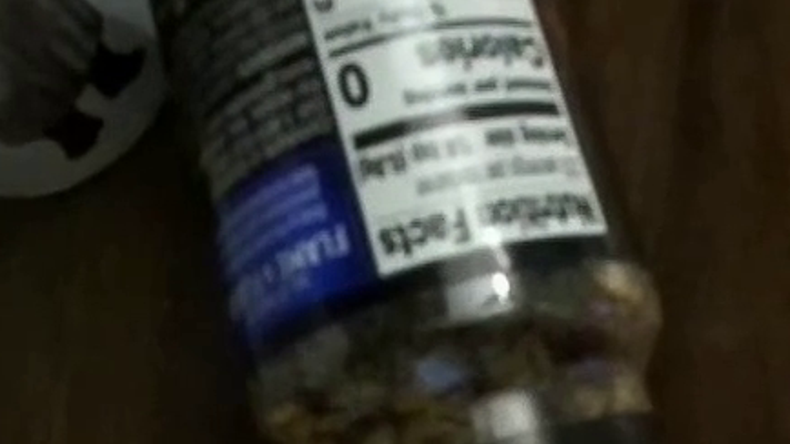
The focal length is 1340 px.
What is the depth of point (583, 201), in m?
0.150
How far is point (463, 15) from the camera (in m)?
0.151
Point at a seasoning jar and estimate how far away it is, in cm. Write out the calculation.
Position in the image: (445, 304)
Endpoints: (237, 326), (622, 229)
Size in pixels = sqrt((622 - 237)**2 + (326 - 229)**2) = 397 px
Real size ~ 4.6 cm
Depth = focal length * real size / size in pixels = 1340 * 4.6 / 397 = 15.5 cm
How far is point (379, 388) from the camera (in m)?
0.148
